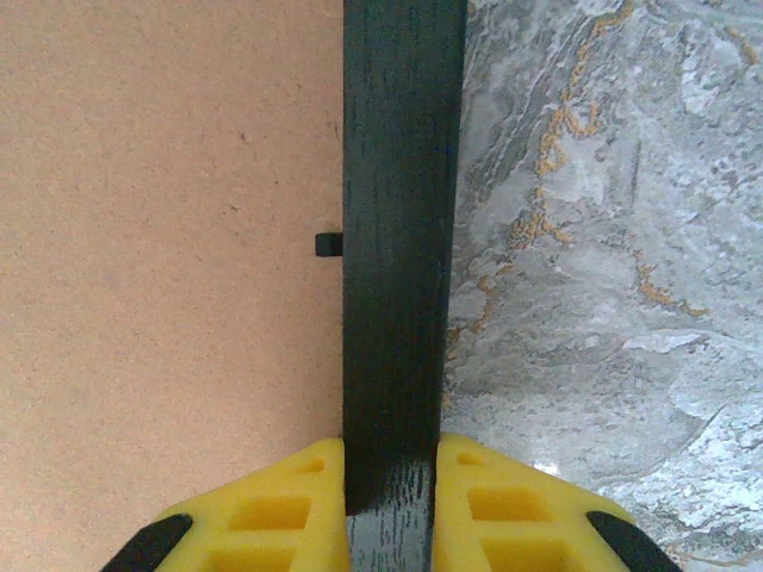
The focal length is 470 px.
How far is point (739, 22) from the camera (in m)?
0.082
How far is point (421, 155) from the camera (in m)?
0.078
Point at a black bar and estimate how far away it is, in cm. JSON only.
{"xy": [403, 44], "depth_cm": 7.5}
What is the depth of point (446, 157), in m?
0.077
